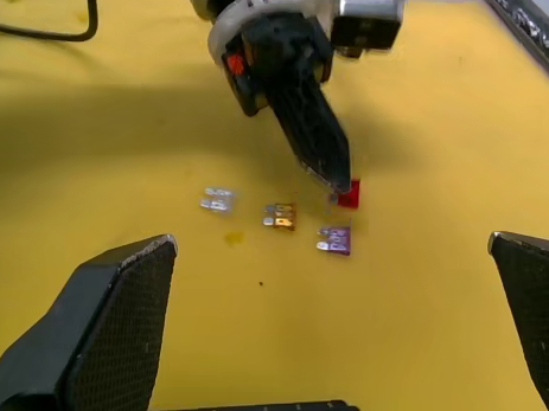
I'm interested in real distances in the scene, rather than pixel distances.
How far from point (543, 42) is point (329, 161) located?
39.0cm

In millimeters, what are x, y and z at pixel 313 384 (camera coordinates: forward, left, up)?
(202, -17, -78)

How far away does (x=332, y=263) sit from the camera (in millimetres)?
249

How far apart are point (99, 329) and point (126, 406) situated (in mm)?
17

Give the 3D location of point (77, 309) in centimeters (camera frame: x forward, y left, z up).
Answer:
(6.8, 2.8, -1.5)

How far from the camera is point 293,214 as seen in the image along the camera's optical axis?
0.872 ft

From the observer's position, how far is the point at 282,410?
170 millimetres

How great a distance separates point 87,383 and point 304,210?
216mm

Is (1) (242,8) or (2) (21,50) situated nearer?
(1) (242,8)

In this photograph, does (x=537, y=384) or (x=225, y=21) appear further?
(x=225, y=21)

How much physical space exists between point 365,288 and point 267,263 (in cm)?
5.3

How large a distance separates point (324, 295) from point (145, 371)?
0.524 feet

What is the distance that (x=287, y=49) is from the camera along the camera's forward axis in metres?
0.250

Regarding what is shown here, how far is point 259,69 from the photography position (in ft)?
0.852

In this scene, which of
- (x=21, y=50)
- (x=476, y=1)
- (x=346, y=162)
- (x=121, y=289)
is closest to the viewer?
(x=121, y=289)

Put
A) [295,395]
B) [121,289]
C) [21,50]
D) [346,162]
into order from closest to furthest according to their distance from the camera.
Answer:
[121,289]
[295,395]
[346,162]
[21,50]

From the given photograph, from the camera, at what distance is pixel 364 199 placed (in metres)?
0.288

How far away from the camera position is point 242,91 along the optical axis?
0.269m

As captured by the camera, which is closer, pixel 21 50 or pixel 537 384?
pixel 537 384

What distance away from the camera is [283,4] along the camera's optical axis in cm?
26.3

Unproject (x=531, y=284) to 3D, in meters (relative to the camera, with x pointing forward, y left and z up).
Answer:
(0.086, -0.049, -0.015)

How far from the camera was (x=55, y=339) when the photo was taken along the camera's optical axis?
6.3 cm
